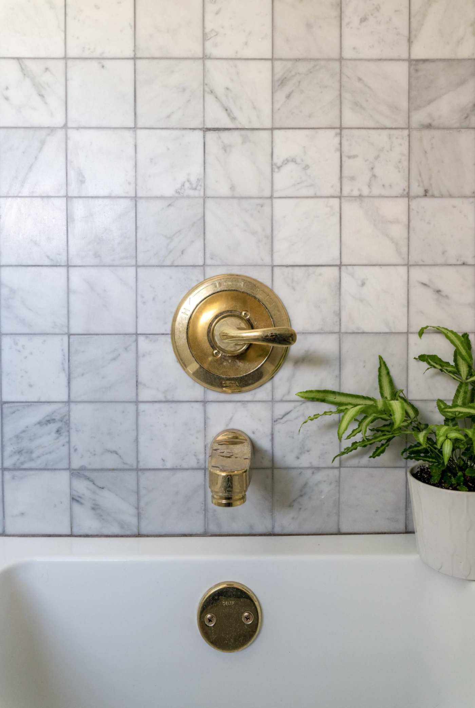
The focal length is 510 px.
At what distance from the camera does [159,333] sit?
896mm

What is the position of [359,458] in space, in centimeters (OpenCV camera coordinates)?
(22, 19, 92)

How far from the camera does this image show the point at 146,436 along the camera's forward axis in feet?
2.97

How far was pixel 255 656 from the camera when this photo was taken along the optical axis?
82 centimetres

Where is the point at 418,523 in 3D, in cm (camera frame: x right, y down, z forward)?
(28, 26, 80)

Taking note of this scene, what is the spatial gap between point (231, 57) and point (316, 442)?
2.20 feet

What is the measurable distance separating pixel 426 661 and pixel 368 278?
0.62 meters

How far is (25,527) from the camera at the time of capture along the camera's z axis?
0.92m

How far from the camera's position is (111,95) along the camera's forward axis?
0.86 m

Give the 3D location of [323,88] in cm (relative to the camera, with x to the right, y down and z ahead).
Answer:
(15, -45, 87)

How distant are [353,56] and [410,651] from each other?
3.20ft

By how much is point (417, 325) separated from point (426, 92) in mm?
393

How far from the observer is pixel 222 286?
2.89 ft

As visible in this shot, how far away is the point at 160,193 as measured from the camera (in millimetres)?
876

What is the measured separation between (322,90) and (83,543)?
0.87 meters

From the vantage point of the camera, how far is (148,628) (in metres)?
0.82

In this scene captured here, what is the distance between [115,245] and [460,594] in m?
0.79

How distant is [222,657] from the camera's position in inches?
32.2
